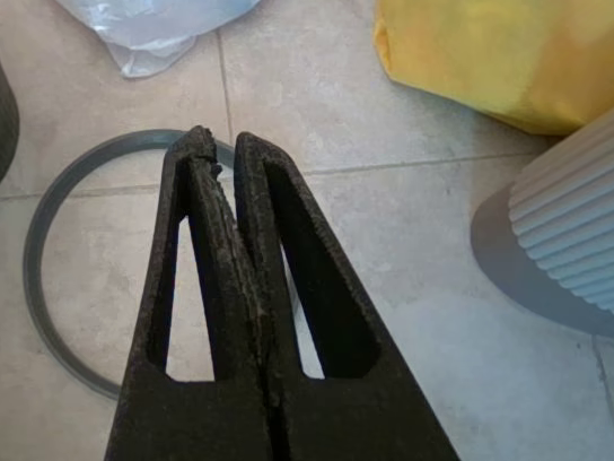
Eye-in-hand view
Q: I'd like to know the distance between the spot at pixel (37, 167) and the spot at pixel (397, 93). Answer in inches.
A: about 13.7 inches
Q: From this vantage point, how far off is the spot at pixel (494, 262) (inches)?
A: about 25.9 inches
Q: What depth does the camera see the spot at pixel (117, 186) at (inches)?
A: about 25.4 inches
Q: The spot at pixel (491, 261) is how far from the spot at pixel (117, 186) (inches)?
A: about 13.2 inches
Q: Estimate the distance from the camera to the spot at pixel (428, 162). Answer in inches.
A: about 27.5 inches
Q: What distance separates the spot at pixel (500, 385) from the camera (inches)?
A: about 26.7 inches
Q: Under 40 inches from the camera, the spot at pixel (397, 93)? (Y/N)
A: Y
